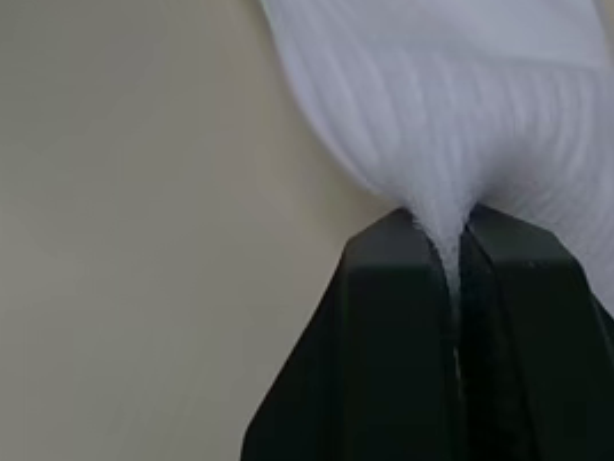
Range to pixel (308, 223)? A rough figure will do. 17 cm.
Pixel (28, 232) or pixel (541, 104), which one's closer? Pixel (541, 104).
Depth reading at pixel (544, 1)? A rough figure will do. 16 cm.
